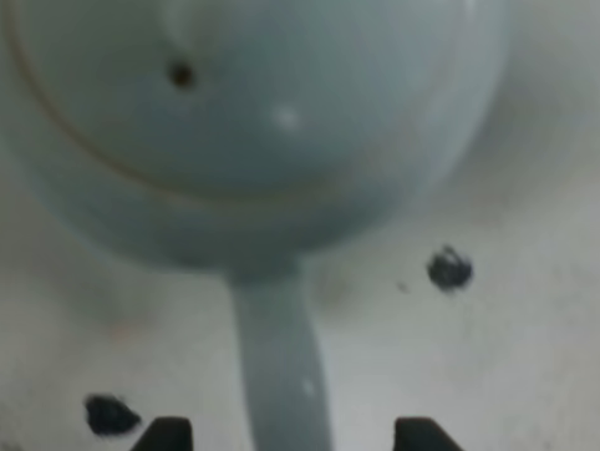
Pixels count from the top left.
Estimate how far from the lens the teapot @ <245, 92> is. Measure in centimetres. 15.4 centimetres
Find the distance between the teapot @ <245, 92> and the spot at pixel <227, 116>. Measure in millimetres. 6 millimetres
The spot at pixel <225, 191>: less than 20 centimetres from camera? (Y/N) Y
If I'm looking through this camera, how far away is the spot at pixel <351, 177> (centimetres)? 15.9 centimetres
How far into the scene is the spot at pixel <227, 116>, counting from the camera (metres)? 0.154 metres
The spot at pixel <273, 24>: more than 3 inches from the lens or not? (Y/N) Y
